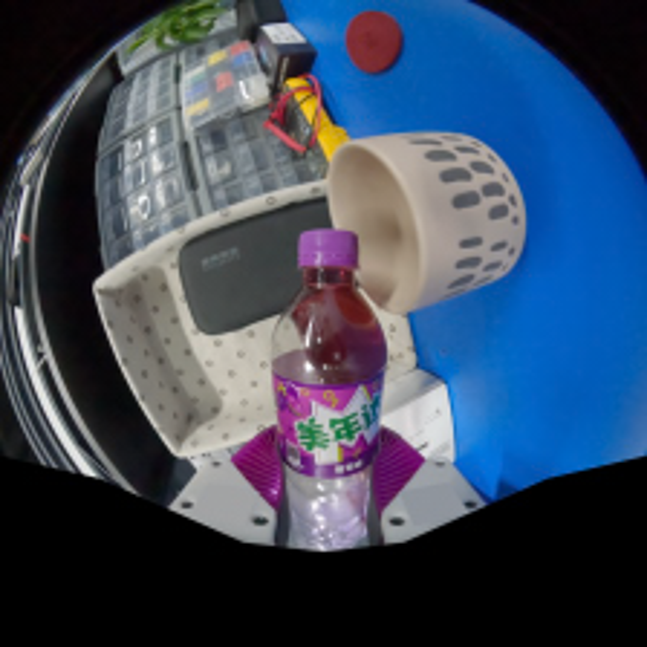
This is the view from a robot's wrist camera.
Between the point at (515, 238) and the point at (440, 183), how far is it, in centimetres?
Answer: Close to 5.6 centimetres.
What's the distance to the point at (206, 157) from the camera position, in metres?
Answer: About 0.283 metres from the camera.
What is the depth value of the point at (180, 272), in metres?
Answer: The point at (180, 272) sits about 0.233 metres away.
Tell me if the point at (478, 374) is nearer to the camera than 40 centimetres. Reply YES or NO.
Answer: YES
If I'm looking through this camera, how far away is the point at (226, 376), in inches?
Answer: 13.0 inches from the camera.
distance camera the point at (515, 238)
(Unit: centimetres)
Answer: Roughly 9.5 centimetres.
